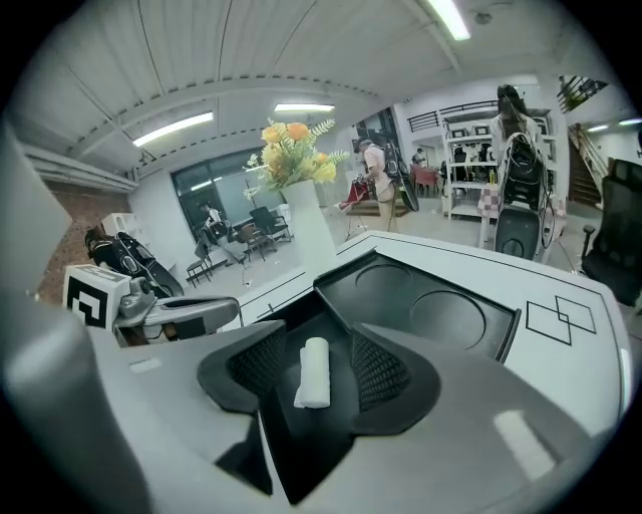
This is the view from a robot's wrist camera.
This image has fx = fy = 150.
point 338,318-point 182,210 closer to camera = point 338,318
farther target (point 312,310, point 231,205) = point 231,205
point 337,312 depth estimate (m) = 0.18
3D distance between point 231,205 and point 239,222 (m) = 0.49
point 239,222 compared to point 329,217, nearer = point 239,222
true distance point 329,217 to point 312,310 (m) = 4.14
